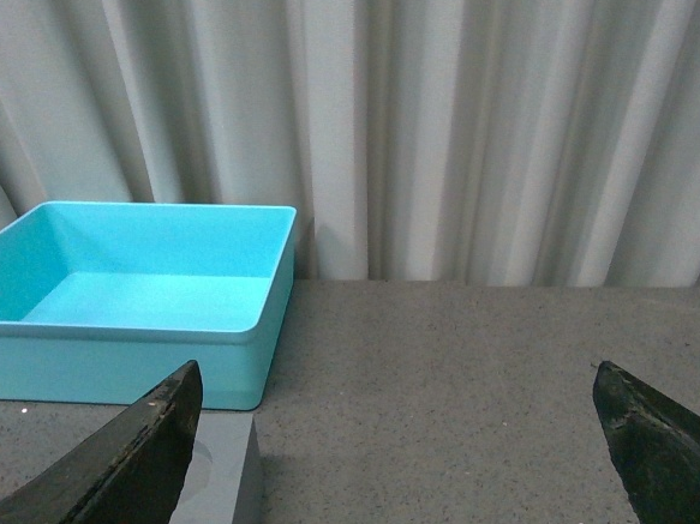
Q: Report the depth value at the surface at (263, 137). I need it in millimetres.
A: Approximately 561 mm.
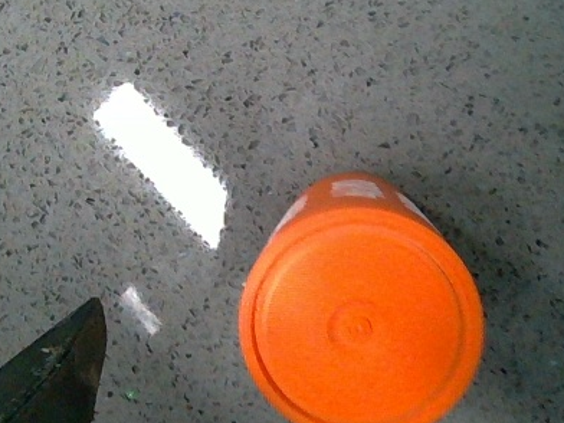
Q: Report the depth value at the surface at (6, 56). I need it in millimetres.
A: Approximately 188 mm.
